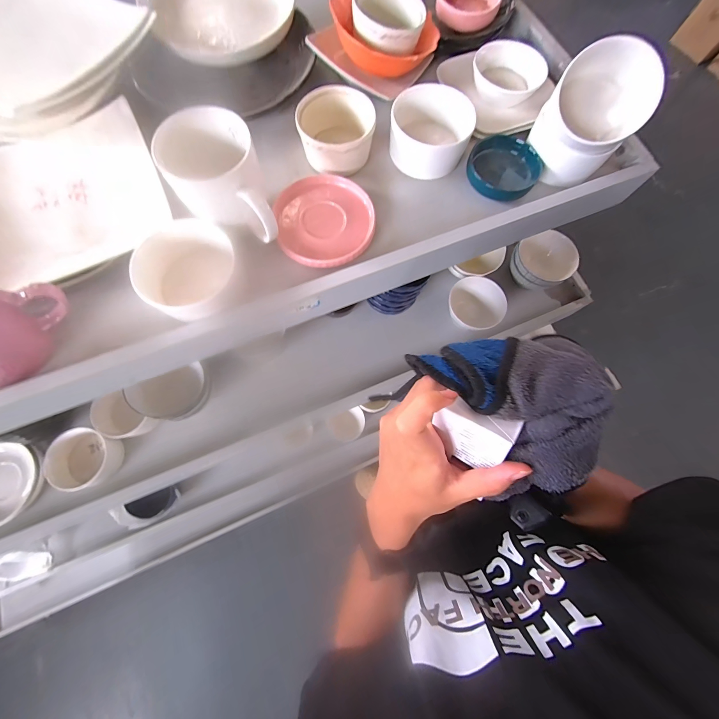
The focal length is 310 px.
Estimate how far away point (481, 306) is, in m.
0.600
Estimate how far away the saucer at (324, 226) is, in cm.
36.9
